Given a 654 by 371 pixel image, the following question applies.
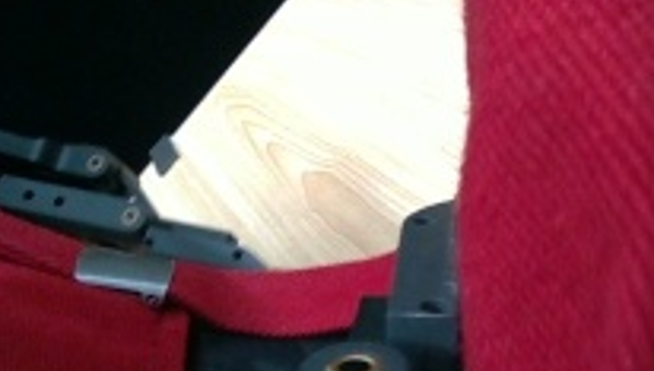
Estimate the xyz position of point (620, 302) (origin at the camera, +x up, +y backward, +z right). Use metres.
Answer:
(-0.010, -0.056, 0.026)

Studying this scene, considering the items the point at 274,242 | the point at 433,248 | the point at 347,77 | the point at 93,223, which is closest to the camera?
the point at 433,248

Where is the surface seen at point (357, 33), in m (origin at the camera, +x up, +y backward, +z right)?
(0.100, -0.470, 0.022)

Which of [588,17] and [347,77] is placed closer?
[588,17]

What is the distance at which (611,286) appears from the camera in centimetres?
5.7

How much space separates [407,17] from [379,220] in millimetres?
154

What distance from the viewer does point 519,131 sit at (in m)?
0.06

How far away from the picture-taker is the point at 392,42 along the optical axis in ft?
1.42

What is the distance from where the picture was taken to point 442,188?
328mm

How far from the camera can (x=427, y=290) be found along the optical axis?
0.290 feet

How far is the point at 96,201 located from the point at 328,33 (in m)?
0.33

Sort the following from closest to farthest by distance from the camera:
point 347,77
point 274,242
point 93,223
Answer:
1. point 93,223
2. point 274,242
3. point 347,77

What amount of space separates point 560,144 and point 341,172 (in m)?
0.33

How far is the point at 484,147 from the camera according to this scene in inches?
2.58

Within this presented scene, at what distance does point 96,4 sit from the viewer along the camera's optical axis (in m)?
0.91

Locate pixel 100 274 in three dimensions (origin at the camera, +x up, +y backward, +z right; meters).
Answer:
(-0.017, -0.137, -0.041)

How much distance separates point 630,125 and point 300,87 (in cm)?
43.5

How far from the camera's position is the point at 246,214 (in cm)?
43.9

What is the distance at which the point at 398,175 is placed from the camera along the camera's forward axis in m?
0.36

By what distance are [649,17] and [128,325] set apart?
10.2 centimetres

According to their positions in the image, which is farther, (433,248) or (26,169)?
(26,169)
